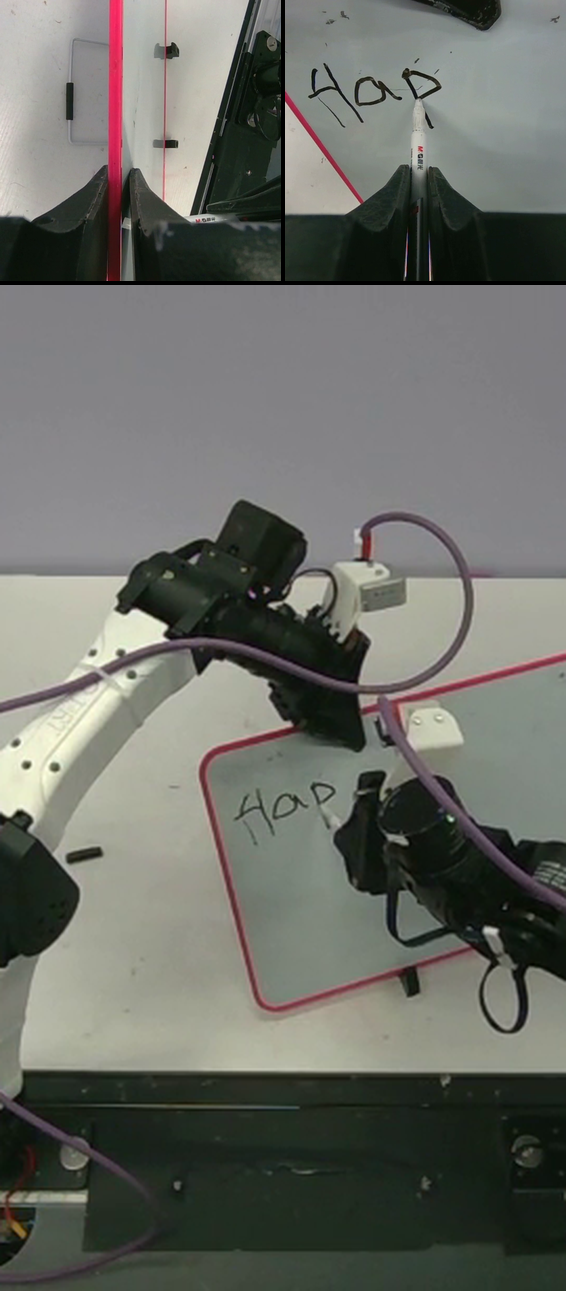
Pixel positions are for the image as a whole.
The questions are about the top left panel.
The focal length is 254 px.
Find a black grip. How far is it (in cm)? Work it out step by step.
Location: (70, 102)
Endpoints: (69, 82), (69, 120)
Span in the image = 120 - 82 = 38 px
Real span ~ 5.3 cm
Distance = focal length * real span / span in the image = 254 * 5.3 / 38 = 35.4 cm
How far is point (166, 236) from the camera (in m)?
0.033
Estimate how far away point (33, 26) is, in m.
0.341
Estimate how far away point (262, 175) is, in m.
0.521
